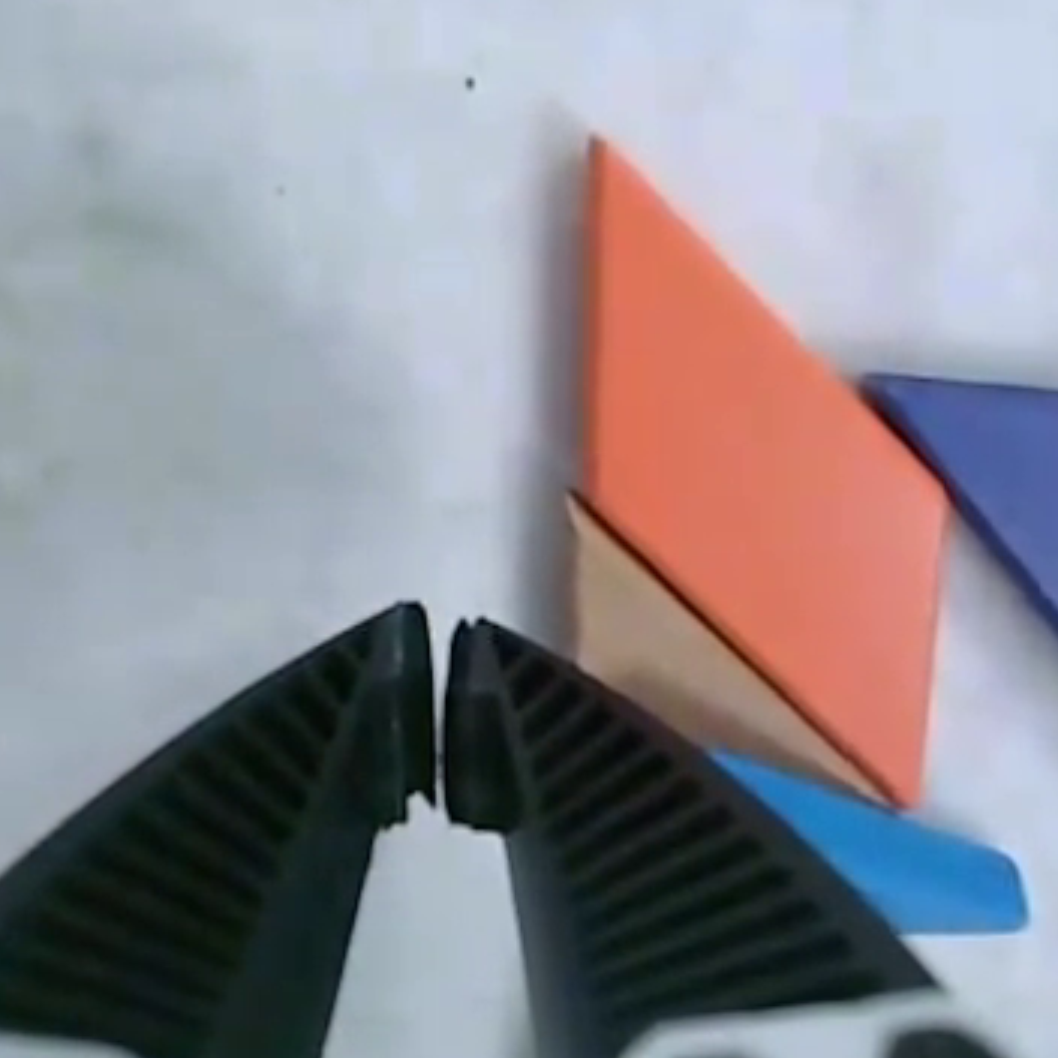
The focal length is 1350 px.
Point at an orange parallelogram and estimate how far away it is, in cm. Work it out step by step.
Location: (740, 467)
Opposite edges: (654, 570), (844, 382)
Apparent span = √((844 − 654)² + (570 − 382)²) = 267 px
True span ≈ 2.5 cm
Depth = focal length × true span ÷ apparent span = 1350 × 2.5 ÷ 267 = 12.6 cm
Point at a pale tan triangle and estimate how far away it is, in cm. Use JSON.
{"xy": [638, 635], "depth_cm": 13.5}
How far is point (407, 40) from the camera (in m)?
0.126
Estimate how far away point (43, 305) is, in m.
0.134
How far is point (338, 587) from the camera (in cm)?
14.2
